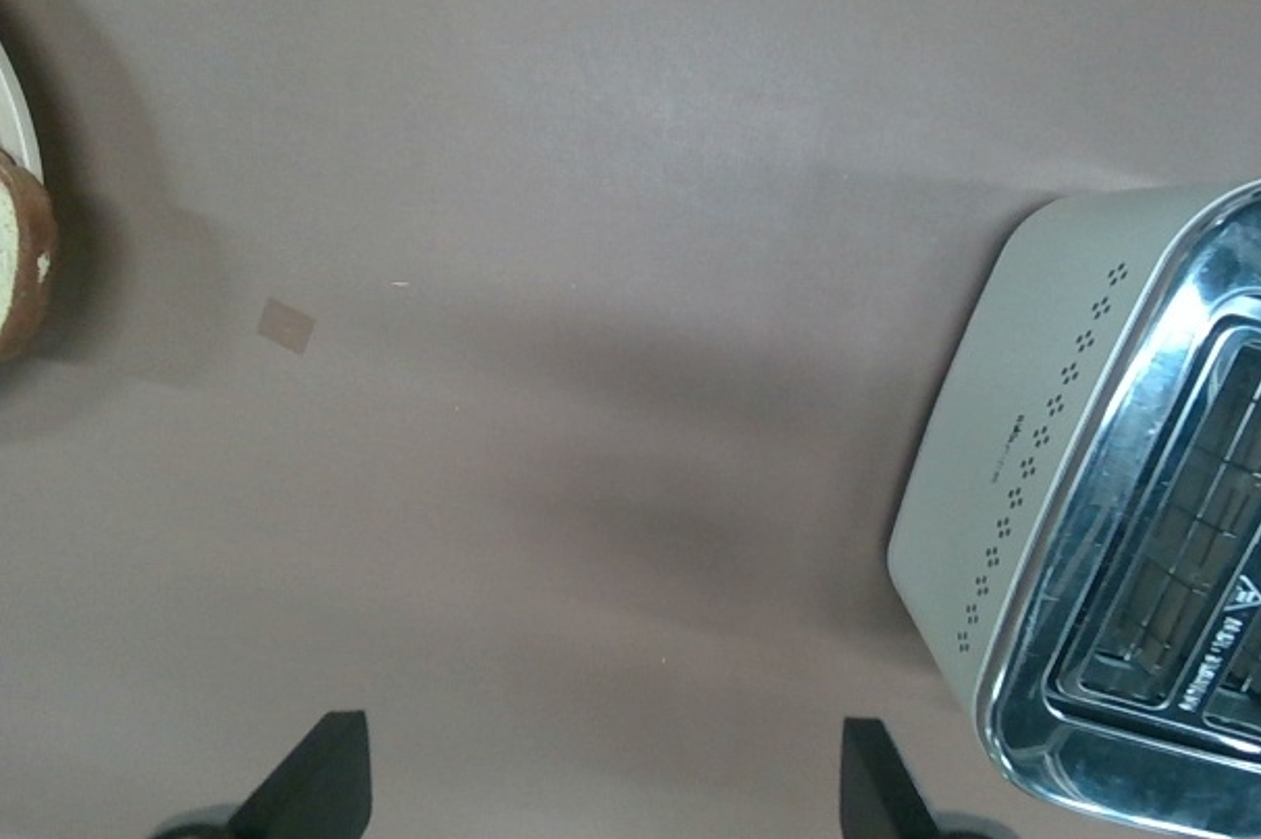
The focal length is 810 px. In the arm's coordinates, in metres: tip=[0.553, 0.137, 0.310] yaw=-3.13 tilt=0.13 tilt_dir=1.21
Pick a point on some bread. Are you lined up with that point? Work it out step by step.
Bread: at (25, 227)
Spot straight below the gripper: (666, 419)
Offset right in the picture ≈ -0.313 m
Offset up in the picture ≈ 0.112 m
Picture right, in the arm's axes = (cos(yaw), sin(yaw)) = (cos(-3.13), sin(-3.13)) = (-1.000, -0.012)
Picture up, in the arm's axes = (-sin(yaw), cos(yaw)) = (0.012, -1.000)
Move = offset right × picture right + offset up × picture up = -0.313 × (-1.000, -0.012) + 0.112 × (0.012, -1.000) = (0.314, -0.108) m
New position = tip + move = (0.553, 0.137) + (0.314, -0.108) = (0.867, 0.029) m
Length of the move = √(0.314² + (-0.108)²) = 0.332 m
Lined up (within 0.02 m)? 0.332 ≥ 0.02, so no
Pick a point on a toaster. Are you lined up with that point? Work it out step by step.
Toaster: at (1106, 553)
Spot straight below the gripper: (666, 419)
Offset right in the picture ≈ 0.166 m
Offset up in the picture ≈ -0.012 m
Picture right, in the arm's axes = (cos(yaw), sin(yaw)) = (cos(-3.13), sin(-3.13)) = (-1.000, -0.012)
Picture up, in the arm's axes = (-sin(yaw), cos(yaw)) = (0.012, -1.000)
Move = offset right × picture right + offset up × picture up = 0.166 × (-1.000, -0.012) + (-0.012) × (0.012, -1.000) = (-0.166, 0.010) m
New position = tip + move = (0.553, 0.137) + (-0.166, 0.010) = (0.387, 0.147) m
Length of the move = √((-0.166)² + 0.010²) = 0.166 m
Lined up (within 0.02 m)? 0.166 ≥ 0.02, so no
